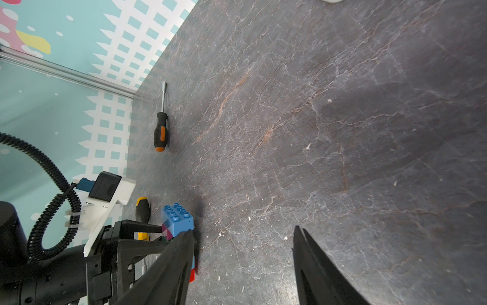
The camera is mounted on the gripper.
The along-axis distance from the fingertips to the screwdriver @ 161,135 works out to 32 cm.
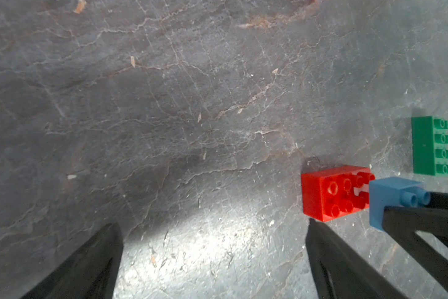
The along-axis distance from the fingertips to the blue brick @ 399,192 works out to 5 cm.
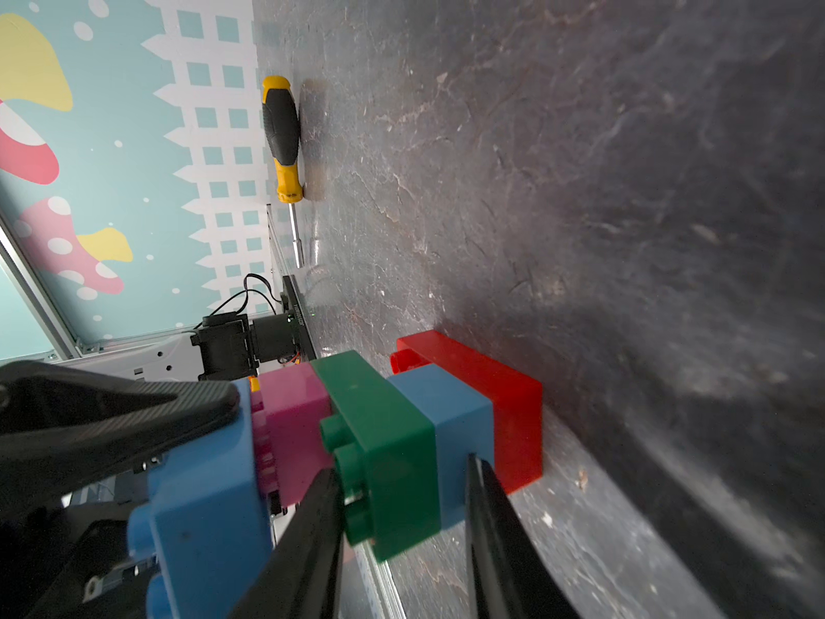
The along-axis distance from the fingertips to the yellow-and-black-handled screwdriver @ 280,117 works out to 29 cm.
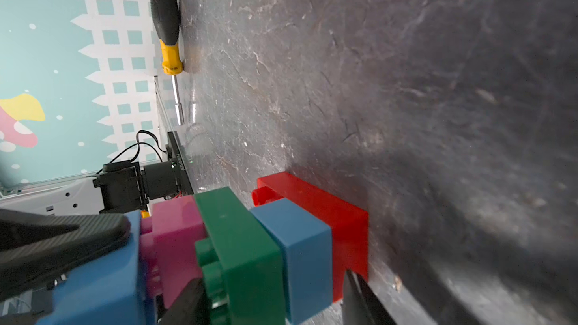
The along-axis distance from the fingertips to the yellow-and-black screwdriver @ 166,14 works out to 29 cm.
